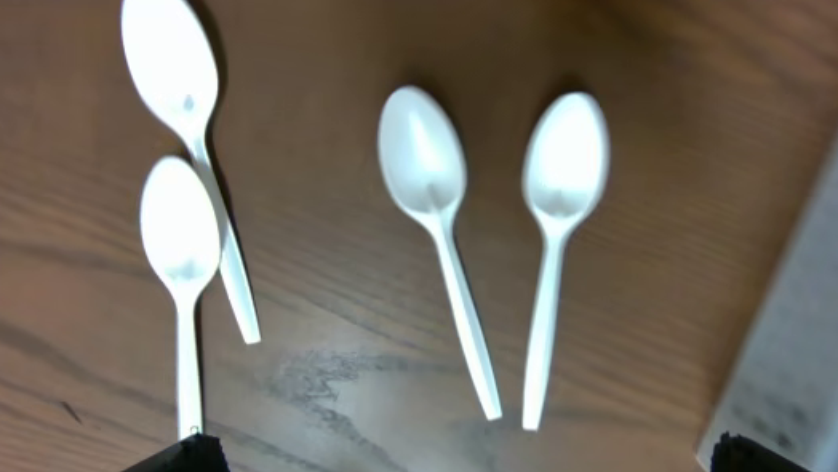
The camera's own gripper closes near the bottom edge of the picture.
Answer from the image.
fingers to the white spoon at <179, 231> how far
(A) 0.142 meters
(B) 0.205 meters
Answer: B
